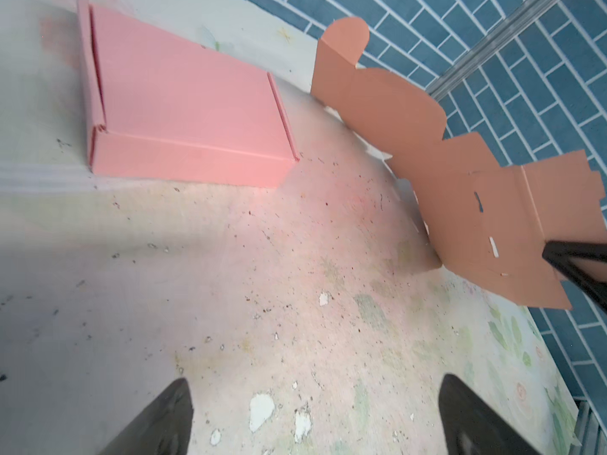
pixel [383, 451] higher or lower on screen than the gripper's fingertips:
lower
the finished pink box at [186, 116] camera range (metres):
0.205
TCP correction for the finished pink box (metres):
0.088 to the left, then 0.060 up
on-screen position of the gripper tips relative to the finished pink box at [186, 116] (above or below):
below
